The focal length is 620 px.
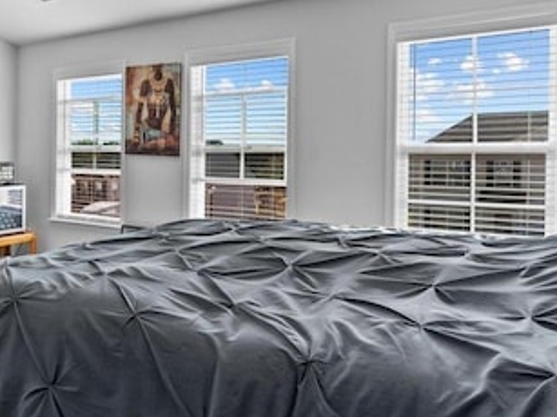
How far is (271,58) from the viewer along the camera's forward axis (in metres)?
4.73

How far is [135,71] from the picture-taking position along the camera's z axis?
534 centimetres

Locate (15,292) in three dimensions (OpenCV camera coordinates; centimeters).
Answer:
(-65, 21, 149)

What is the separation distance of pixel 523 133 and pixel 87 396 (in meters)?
3.36

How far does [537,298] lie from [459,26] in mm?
2962

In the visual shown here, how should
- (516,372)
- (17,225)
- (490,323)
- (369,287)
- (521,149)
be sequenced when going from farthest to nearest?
(17,225)
(521,149)
(369,287)
(490,323)
(516,372)

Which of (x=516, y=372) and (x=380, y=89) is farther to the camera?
(x=380, y=89)

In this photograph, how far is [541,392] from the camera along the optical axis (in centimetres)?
99

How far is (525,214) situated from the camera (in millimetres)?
4007

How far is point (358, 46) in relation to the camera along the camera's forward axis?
4327mm

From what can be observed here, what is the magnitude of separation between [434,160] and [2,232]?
151 inches

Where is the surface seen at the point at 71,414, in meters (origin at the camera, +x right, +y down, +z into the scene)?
(-0.43, 0.42, 1.28)

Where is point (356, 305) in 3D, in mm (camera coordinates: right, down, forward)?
(161, 205, 1401)

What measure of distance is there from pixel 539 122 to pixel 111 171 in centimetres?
357

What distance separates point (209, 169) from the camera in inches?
203

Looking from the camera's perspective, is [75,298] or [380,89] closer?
[75,298]

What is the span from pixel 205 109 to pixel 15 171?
2.45 meters

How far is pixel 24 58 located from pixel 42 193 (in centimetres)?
141

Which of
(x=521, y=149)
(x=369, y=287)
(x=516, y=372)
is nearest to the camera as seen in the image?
(x=516, y=372)

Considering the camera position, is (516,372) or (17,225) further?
(17,225)

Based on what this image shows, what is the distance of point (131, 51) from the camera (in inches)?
212

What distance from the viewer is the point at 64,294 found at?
145cm

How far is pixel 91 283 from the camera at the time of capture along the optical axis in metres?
1.50
